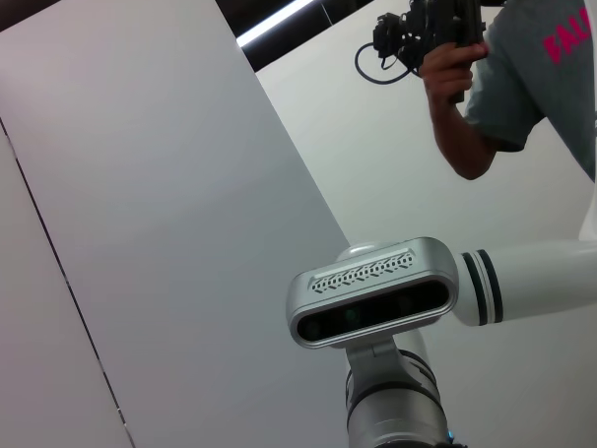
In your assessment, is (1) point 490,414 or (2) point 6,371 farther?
(1) point 490,414

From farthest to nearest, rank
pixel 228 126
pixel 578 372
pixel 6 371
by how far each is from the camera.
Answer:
pixel 578 372 > pixel 228 126 > pixel 6 371

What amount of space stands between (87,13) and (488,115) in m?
0.672

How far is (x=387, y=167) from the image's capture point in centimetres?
198.1

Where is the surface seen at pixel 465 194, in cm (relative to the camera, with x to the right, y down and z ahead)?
(53.0, -9.4, 192.2)

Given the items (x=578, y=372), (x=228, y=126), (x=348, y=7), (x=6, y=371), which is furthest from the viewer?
(x=348, y=7)

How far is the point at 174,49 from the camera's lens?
3.141ft

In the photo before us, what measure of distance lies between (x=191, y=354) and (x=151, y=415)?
101mm

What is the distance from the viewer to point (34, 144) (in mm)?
962

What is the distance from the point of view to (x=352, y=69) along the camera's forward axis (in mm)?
2088

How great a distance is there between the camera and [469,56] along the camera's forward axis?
81.2cm

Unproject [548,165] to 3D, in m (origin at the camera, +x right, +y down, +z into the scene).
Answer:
(0.778, -0.182, 1.902)

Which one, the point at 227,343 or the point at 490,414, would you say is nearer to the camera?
the point at 227,343

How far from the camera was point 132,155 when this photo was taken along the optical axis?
36.98 inches

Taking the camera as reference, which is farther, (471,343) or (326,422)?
(471,343)

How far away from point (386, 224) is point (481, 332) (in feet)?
1.425

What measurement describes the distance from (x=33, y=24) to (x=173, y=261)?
1.541 ft

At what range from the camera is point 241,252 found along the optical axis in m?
0.892

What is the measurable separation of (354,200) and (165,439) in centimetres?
124.0

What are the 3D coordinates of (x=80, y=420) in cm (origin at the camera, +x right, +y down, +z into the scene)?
(-29.1, 26.3, 80.1)

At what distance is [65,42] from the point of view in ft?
3.226

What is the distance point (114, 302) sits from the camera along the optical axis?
0.903 m

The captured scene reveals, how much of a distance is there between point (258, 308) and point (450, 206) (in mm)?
1193
